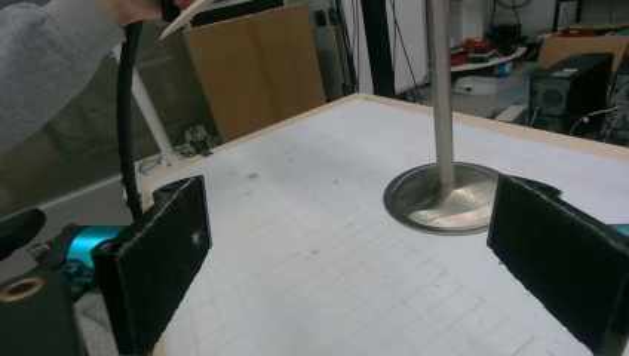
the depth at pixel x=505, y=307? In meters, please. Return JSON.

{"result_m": 0.242}

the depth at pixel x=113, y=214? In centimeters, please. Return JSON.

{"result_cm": 230.8}

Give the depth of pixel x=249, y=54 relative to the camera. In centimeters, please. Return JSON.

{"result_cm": 193.9}

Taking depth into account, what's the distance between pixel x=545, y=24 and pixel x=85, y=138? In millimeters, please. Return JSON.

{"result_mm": 4148}

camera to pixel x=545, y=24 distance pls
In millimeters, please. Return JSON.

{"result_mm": 2864}

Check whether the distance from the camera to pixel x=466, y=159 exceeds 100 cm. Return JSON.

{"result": false}

